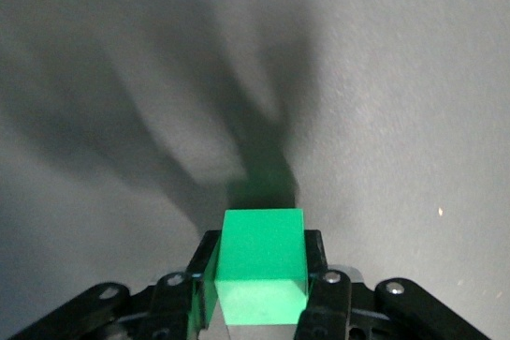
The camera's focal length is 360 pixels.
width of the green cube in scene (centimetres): 3.3
